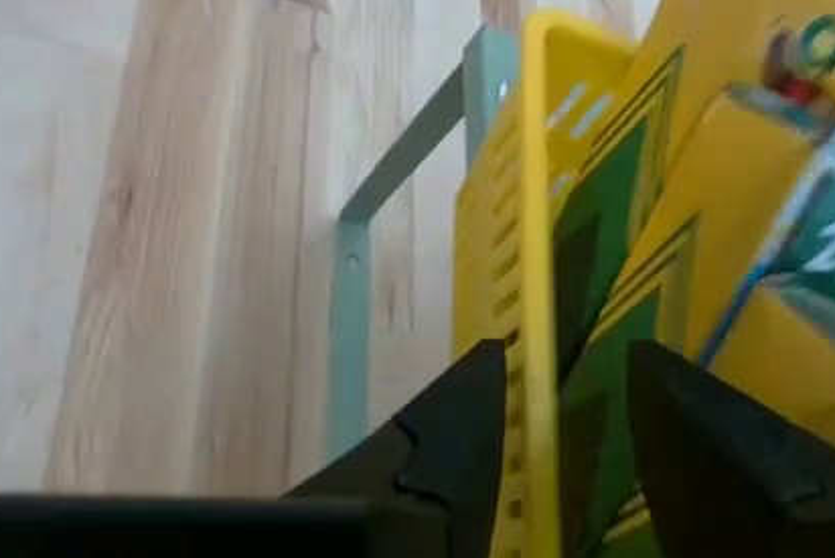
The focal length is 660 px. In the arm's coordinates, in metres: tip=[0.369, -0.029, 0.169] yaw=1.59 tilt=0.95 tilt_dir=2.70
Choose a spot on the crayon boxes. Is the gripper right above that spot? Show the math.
Crayon boxes: pixel (829, 250)
Going straight down, the gripper lands at: (280, 482)
Error right in the picture ≈ 0.020 m
Error up in the picture ≈ 0.012 m
Picture right, in the arm's axes = (cos(yaw), sin(yaw)) = (cos(1.59), sin(1.59)) = (-0.019, 1.000)
Picture up, in the arm's axes = (-sin(yaw), cos(yaw)) = (-1.000, -0.019)
Move = error right × picture right + error up × picture up = 0.020 × (-0.019, 1.000) + 0.012 × (-1.000, -0.019) = (-0.012, 0.020) m
New position = tip + move = (0.369, -0.029) + (-0.012, 0.020) = (0.357, -0.009) m
Length of the move = √((-0.012)² + 0.020²) = 0.023 m
Lined up (within 0.02 m)? 0.023 ≥ 0.02, so no
